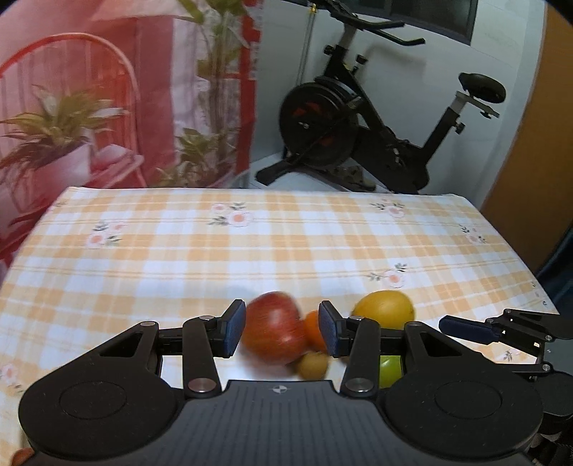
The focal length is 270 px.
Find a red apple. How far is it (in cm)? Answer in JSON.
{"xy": [273, 331], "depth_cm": 19.9}
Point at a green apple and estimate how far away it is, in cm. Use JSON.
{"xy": [390, 369], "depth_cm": 18.7}
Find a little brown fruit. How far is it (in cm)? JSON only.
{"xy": [313, 365], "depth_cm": 21.0}
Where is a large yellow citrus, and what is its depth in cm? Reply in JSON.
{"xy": [385, 309], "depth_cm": 22.5}
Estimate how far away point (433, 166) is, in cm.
120.5
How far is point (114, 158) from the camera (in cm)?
50.8
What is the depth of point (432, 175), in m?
1.242
